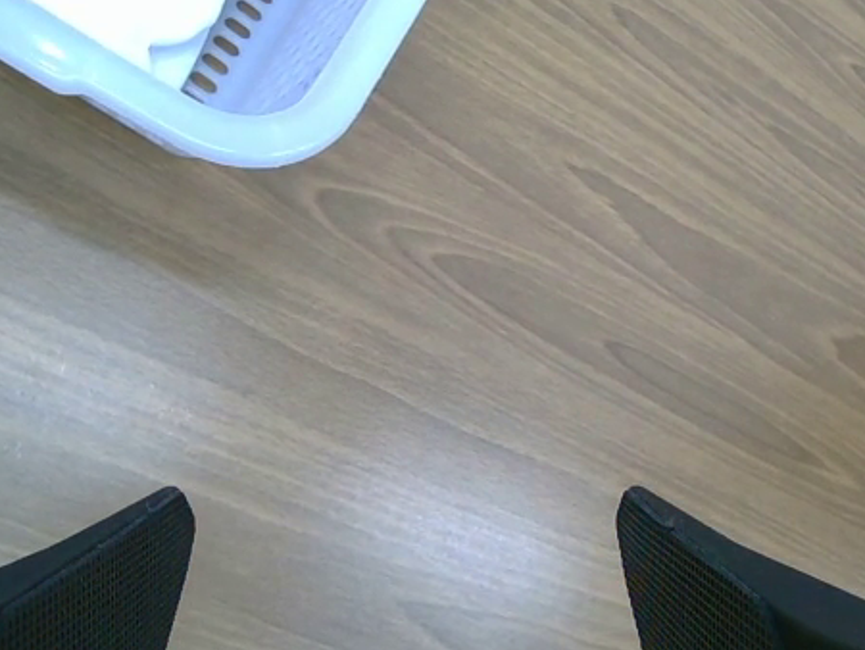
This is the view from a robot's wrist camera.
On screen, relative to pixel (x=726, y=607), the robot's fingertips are higher.
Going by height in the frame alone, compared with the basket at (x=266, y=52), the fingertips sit lower.
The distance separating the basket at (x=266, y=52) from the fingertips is 23.0 cm.
